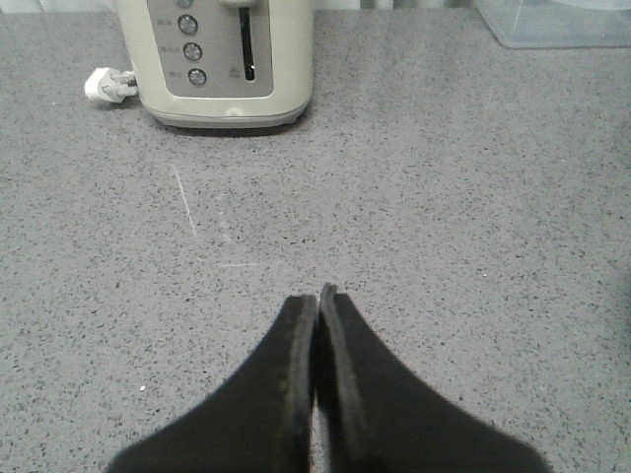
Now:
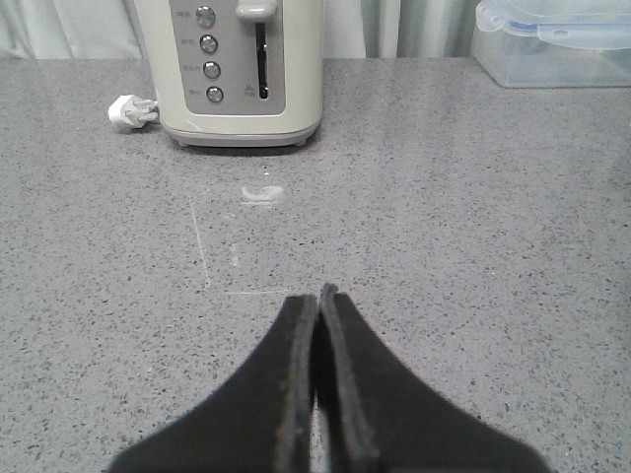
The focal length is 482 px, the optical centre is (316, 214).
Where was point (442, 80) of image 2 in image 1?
[441, 38]
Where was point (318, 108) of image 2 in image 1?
[308, 87]
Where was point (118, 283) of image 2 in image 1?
[107, 290]
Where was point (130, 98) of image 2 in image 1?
[107, 71]
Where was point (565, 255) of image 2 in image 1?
[558, 254]
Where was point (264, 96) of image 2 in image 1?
[251, 76]
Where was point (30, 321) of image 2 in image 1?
[19, 336]
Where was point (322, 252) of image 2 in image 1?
[314, 253]
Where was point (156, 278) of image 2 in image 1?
[144, 284]
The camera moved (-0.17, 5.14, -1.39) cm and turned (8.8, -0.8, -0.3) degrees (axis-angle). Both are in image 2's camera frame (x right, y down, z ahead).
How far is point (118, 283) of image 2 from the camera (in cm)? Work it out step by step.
Match in image 1: (107, 290)
Lens distortion: small
Without the rotation = (107, 290) rotated by (-8.8, 0.8, 0.3) degrees = (107, 367)
Shift in y = 367 - 283 = 84 px
Pixels from centre = 367 - 214 = 153 px
Depth = (focal length * move down - pixels from centre * move ahead) / shift = (482 * 5.14 - 153 * (-1.39)) / 84 = (2477.48 - (-212.67)) / 84 = 2690.15 / 84 = 32.0 cm
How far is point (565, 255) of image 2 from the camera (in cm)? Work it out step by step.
Match in image 1: (558, 254)
Lens distortion: small
Without the rotation = (558, 254) rotated by (-8.8, 0.8, 0.3) degrees = (572, 332)
Shift in y = 332 - 255 = 77 px
Pixels from centre = 332 - 214 = 118 px
Depth = (focal length * move down - pixels from centre * move ahead) / shift = (482 * 5.14 - 118 * (-1.39)) / 77 = (2477.48 - (-164.02)) / 77 = 2641.5 / 77 = 34.3 cm
